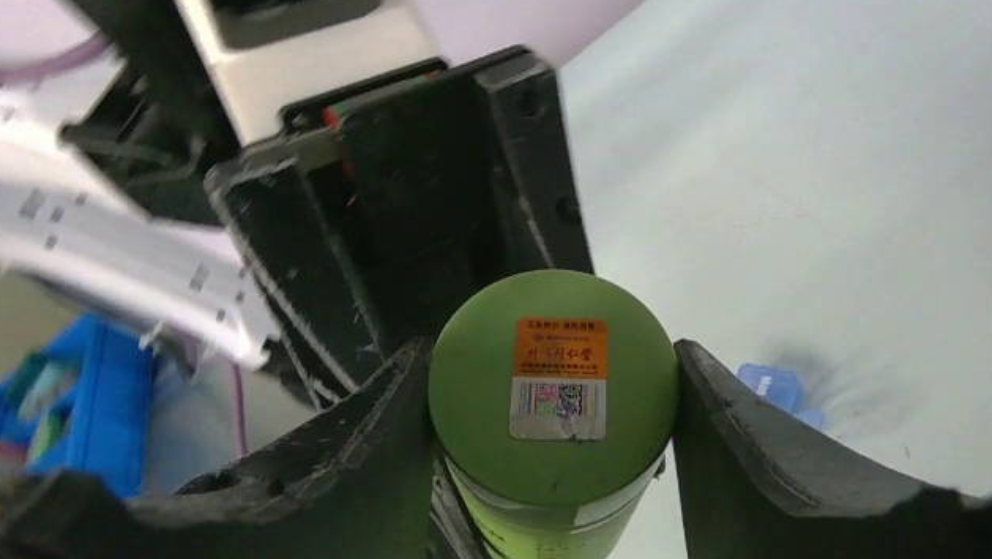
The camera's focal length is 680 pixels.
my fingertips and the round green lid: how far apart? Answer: 0.018 meters.
